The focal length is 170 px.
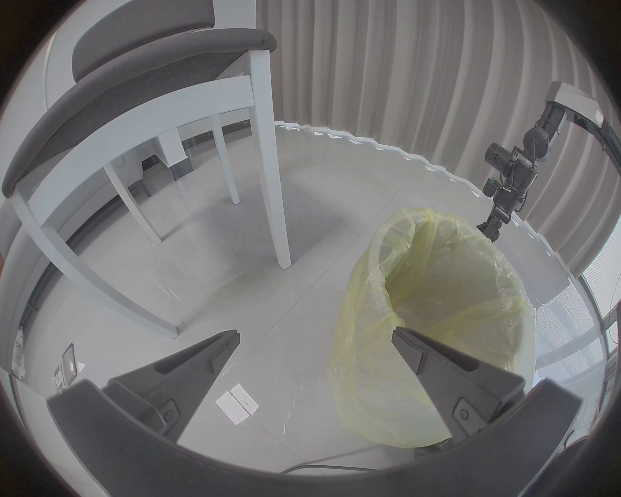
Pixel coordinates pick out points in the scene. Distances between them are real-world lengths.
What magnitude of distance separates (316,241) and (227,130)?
1.861m

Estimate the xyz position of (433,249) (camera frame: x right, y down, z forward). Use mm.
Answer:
(203, 1, 238)

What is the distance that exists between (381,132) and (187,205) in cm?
136.0

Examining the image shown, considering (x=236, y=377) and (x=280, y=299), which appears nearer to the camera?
(x=236, y=377)

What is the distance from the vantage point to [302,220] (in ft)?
1.855

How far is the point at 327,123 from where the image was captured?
1347 mm

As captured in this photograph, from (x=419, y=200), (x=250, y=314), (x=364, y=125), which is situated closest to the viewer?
(x=250, y=314)

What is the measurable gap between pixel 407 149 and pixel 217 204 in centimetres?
130.5

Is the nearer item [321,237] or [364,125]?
[321,237]

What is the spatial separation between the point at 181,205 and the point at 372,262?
851 mm

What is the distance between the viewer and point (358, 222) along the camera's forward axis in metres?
0.563

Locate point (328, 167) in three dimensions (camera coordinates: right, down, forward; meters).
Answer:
(0.098, -0.441, 0.848)

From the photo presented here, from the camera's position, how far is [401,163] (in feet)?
3.106

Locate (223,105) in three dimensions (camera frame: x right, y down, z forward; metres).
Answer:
(-0.099, -0.163, 0.140)

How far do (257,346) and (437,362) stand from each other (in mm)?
356

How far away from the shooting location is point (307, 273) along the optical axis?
0.438 metres

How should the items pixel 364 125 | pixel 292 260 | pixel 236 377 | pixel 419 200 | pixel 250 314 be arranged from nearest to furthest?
pixel 236 377 → pixel 250 314 → pixel 292 260 → pixel 419 200 → pixel 364 125

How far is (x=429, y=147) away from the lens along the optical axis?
3.015ft

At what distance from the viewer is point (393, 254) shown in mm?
172

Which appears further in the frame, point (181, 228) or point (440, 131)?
point (440, 131)

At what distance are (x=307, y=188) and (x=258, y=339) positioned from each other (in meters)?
0.601

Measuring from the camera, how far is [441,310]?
0.274 m

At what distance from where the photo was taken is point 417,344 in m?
0.066
